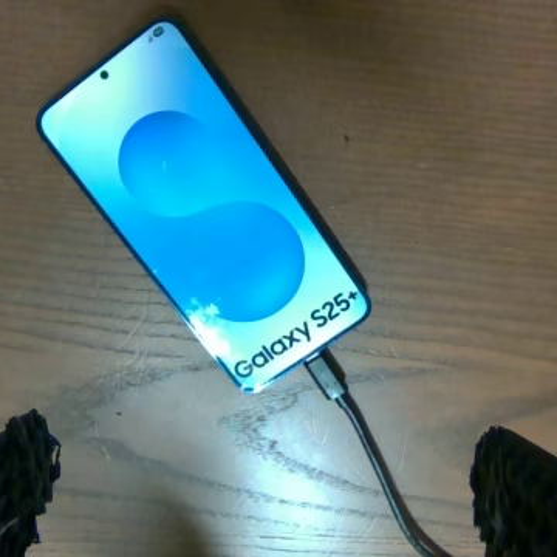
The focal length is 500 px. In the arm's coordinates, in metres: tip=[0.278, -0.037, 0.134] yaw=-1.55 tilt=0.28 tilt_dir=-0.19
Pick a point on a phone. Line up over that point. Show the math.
Phone: pixel (152, 133)
Where the gripper would land: (244, 297)
Offset right in the picture: about -0.040 m
Offset up in the picture: about 0.072 m
Picture right, in the arm's axes = (cos(yaw), sin(yaw)) = (cos(-1.55), sin(-1.55)) = (0.021, -1.000)
Picture up, in the arm's axes = (-sin(yaw), cos(yaw)) = (1.000, 0.021)
Move = offset right * picture right + offset up * picture up = -0.040 * (0.021, -1.000) + 0.072 * (1.000, 0.021) = (0.071, 0.042) m
Goal = tip + move = (0.278, -0.037) + (0.071, 0.042) = (0.349, 0.005) m
Distance to move = sqrt(0.071^2 + 0.042^2) = 0.082 m
Already lined up (within 0.02 m)? 0.082 >= 0.02, so no
